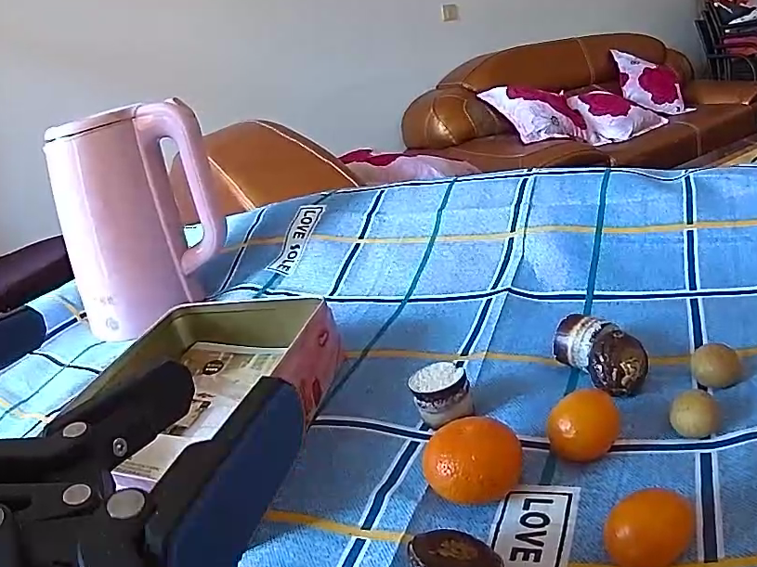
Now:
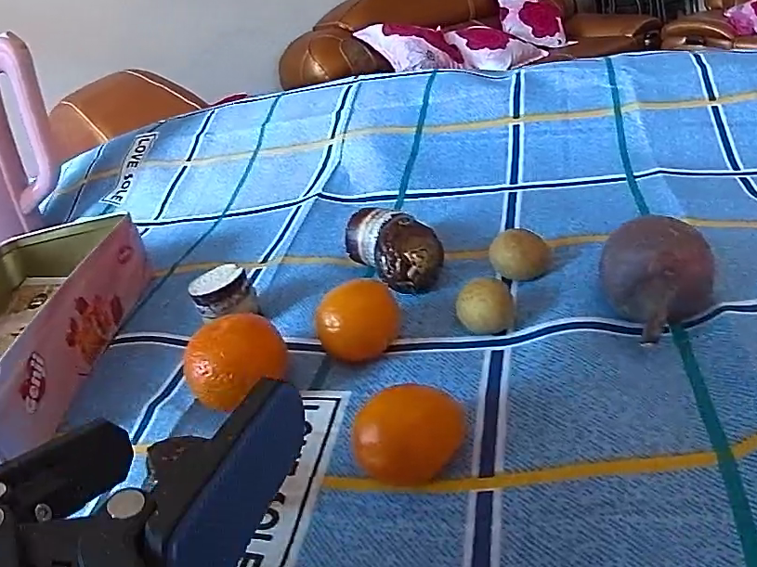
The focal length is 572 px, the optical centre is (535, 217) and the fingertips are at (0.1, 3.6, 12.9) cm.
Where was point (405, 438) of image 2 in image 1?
[656, 535]
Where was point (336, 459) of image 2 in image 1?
[577, 548]
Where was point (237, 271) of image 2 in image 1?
[456, 370]
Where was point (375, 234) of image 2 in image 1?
[588, 343]
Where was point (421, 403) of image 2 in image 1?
[664, 505]
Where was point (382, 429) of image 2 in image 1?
[633, 526]
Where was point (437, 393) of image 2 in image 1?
[668, 494]
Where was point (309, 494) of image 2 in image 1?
out of view
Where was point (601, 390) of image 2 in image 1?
out of view
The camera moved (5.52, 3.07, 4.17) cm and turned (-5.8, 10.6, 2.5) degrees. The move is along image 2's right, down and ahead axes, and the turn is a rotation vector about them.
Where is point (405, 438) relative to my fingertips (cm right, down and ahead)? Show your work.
Match in image 1: (656, 535)
Lens distortion: too large to triangulate
Depth ≈ 16.7 cm
Right of the camera ≈ -4.1 cm
Down from the camera ≈ 7.0 cm
From the fingertips = (right, down, depth) − fingertips = (-4.1, 7.0, 16.7) − (0.1, 3.6, 12.9) = (-4.2, 3.4, 3.8) cm
Between the fingers? no
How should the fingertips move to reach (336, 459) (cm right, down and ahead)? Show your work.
Match in image 1: (577, 548)
Lens distortion: too large to triangulate
Depth ≈ 18.5 cm
Right of the camera ≈ -7.2 cm
Down from the camera ≈ 8.8 cm
From the fingertips = (right, down, depth) − fingertips = (-7.2, 8.8, 18.5) − (0.1, 3.6, 12.9) = (-7.3, 5.2, 5.6) cm
Between the fingers? no
